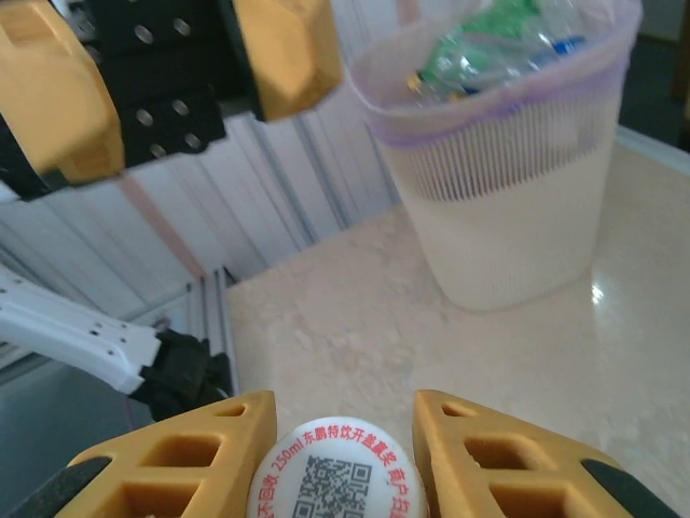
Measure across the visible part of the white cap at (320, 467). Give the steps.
Physical size ≈ 2.6 cm
Edges: (259, 467), (414, 467)
Apparent size = 414 - 259 = 155 px
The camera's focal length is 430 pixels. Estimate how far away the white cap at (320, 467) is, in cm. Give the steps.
Distance = focal length * physical size / apparent size = 430 * 2.6 / 155 = 7.2 cm
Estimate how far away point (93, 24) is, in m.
0.163
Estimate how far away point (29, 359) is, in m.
0.817
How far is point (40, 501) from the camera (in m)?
0.054
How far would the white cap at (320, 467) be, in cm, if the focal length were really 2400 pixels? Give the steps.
Distance = focal length * physical size / apparent size = 2400 * 2.6 / 155 = 40.3 cm
